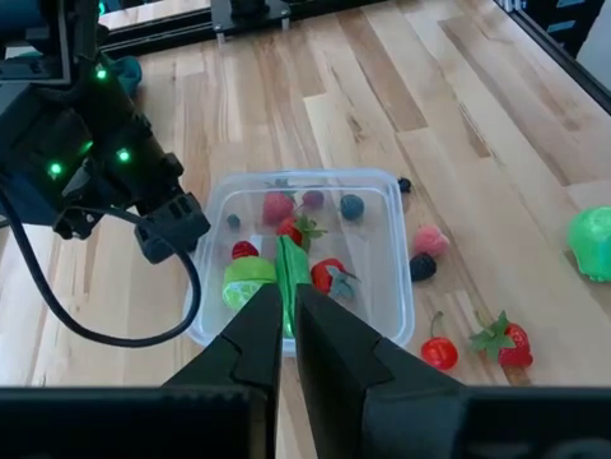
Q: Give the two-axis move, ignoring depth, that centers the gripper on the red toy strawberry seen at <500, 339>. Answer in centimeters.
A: 17.9 centimeters to the right, then 13.0 centimeters down.
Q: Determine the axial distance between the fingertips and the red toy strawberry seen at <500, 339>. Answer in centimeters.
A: About 17.4 centimeters.
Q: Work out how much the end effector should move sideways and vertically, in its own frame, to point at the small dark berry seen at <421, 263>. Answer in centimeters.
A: 13.7 centimeters to the right, then 9.6 centimeters down.
